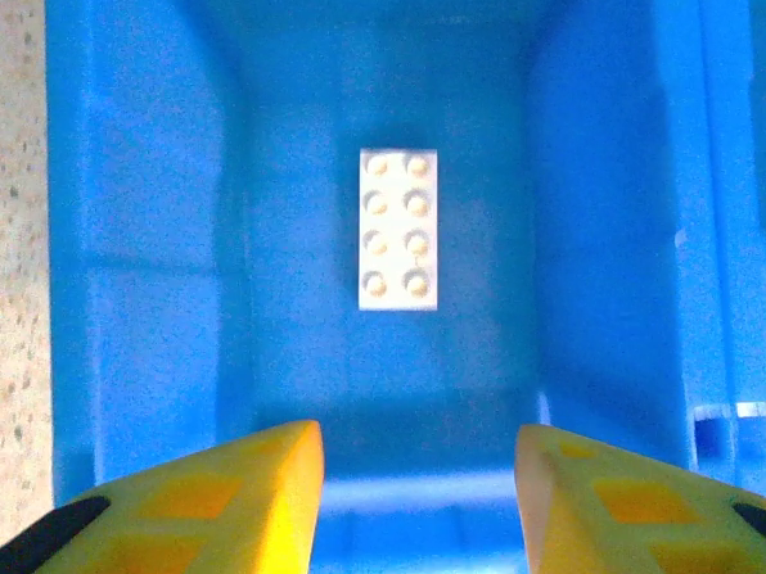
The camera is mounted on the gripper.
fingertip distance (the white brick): 0.12 metres
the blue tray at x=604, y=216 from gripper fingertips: 0.10 metres
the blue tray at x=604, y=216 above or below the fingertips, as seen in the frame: above
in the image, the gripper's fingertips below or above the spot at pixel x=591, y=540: above
